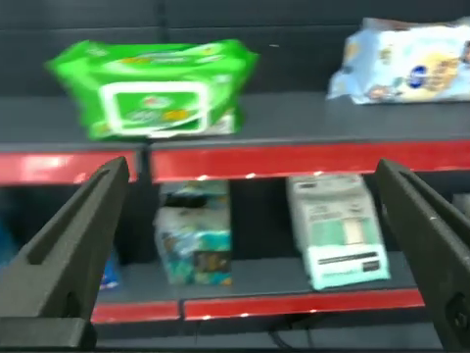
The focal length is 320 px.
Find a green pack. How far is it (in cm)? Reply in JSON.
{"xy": [153, 89], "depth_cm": 35.8}
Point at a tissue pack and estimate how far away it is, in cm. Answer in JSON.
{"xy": [340, 244], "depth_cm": 72.4}
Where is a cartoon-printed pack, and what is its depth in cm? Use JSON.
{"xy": [411, 62], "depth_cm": 44.3}
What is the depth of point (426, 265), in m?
0.096
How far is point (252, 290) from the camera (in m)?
0.730
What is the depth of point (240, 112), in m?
0.441
